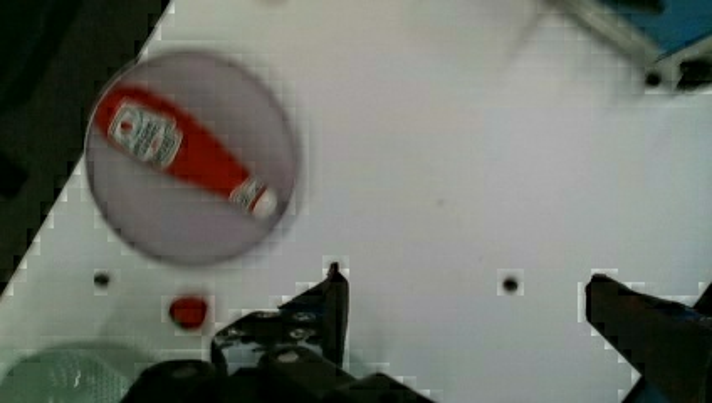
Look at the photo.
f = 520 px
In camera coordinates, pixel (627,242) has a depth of 23 inches.
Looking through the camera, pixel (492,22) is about 23 inches away.
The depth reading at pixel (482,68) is 23 inches.
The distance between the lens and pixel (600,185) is 23 inches.
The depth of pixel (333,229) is 22 inches.
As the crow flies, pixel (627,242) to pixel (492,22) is 11 inches.
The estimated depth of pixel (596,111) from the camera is 23 inches.
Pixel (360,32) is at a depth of 22 inches.
